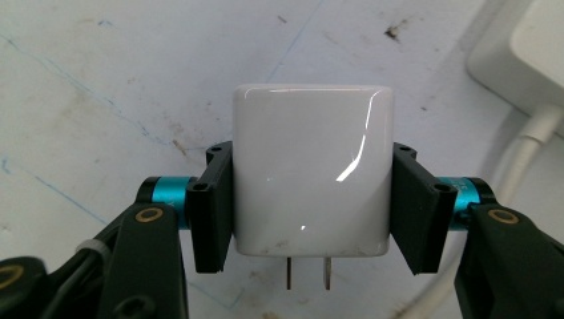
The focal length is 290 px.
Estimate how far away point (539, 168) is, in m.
0.148
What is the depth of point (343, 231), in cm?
8.8
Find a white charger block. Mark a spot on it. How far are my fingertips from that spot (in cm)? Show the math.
Where the fingertips would meet: at (306, 178), depth ≈ 11.4 cm
White charger block: at (314, 148), depth ≈ 8.7 cm
Forward = object depth − fingertip depth = 8.7 − 11.4 = -2.7 cm
Right of the fingertips ≈ 0.0 cm
Down from the fingertips ≈ -1.1 cm
Total distance = √(forward² + right² + down²) = √((-2.7)² + 0.0² + (-1.1)²) = 2.9 cm
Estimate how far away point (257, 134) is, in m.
0.088
